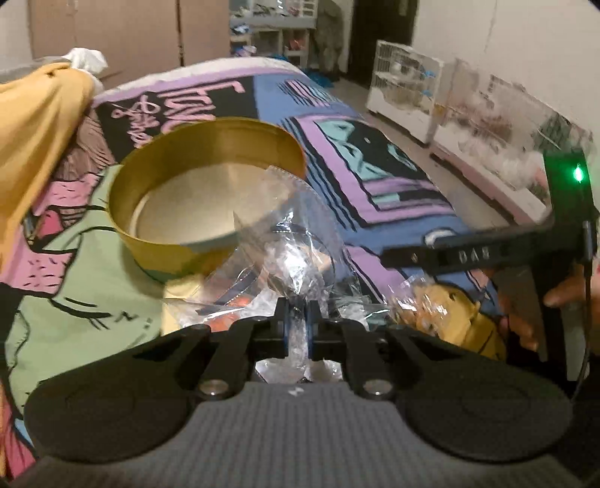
Which one is more in the foreground, the spot at (486,342) or the round gold tin near (203,195)? Answer in JSON.
Answer:
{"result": "spot at (486,342)"}
Which one is more in the foreground, the spot at (105,119) or the spot at (374,348)? Answer in JSON.
Answer:
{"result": "spot at (374,348)"}
Which one is more in the foreground, the spot at (428,75) or the spot at (79,156)? Answer in JSON.
Answer:
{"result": "spot at (79,156)"}
Which one is more in the foreground, the spot at (184,209) or the spot at (435,104)? Answer in JSON.
Answer:
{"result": "spot at (184,209)"}
